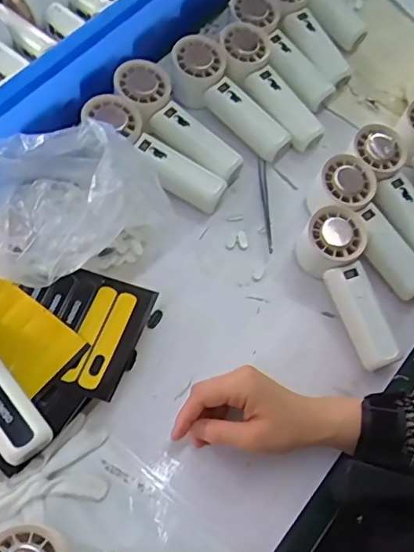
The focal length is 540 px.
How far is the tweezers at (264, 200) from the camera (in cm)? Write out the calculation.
Opposite edges: (261, 158), (268, 254)
Physical size parallel to the image plane ≈ 9.9 cm
Size in pixels = √((268 - 261)² + (254 - 158)²) = 96 px
Distance from the camera = focal length · physical size / size in pixels = 540 · 9.9 / 96 = 55.7 cm
